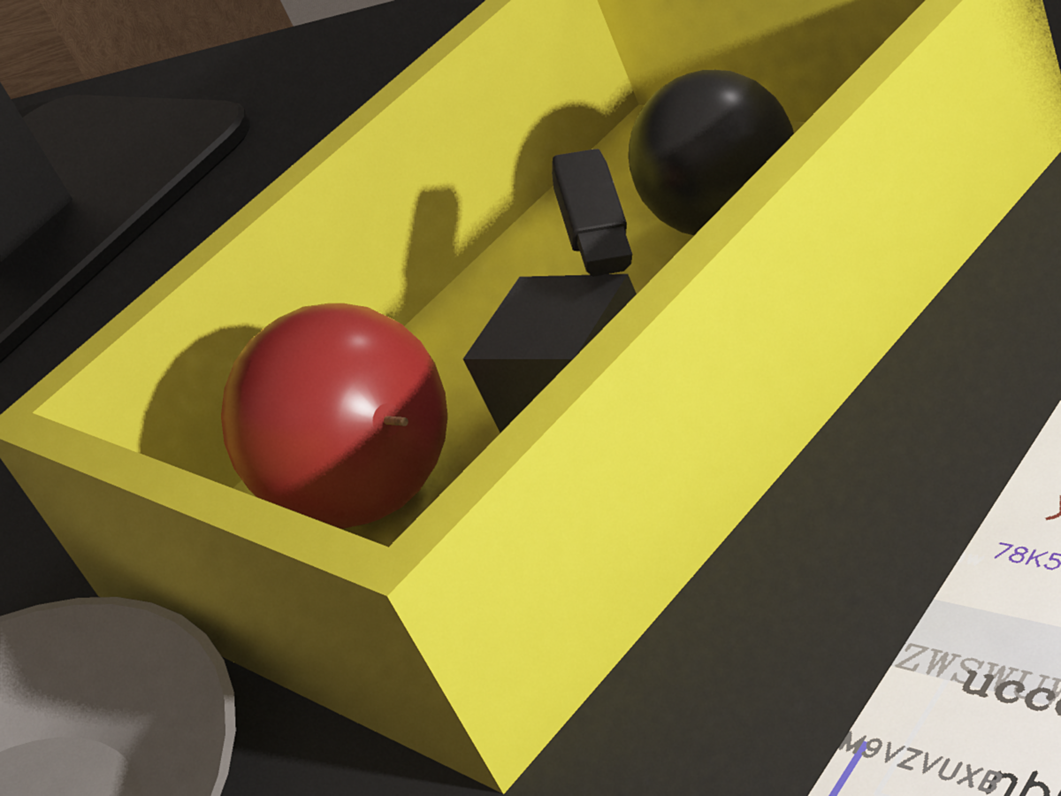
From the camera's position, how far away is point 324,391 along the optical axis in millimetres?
564

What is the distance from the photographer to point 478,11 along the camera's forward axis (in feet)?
2.307

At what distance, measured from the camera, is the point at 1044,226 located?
0.600m

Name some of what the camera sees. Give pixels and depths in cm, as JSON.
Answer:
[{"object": "plug", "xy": [591, 211], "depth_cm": 59.4}]

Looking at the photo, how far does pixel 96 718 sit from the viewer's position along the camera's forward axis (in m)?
0.577

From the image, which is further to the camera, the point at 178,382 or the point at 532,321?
the point at 178,382

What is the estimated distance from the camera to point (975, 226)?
602mm

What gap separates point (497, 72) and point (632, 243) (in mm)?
84

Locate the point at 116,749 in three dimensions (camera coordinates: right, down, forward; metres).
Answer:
(-0.123, 0.104, 0.566)

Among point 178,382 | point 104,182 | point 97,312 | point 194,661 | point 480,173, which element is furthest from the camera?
point 104,182

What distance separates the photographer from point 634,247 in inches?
26.62

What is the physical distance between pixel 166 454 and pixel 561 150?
20.1cm

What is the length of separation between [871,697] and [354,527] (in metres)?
0.197

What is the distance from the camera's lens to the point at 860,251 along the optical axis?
0.563 meters

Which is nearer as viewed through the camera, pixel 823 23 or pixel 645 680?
pixel 645 680

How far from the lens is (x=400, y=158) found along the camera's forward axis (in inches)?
26.67

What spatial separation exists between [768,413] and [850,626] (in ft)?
0.246

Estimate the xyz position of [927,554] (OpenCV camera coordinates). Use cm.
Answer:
(10.6, 4.2, 50.8)
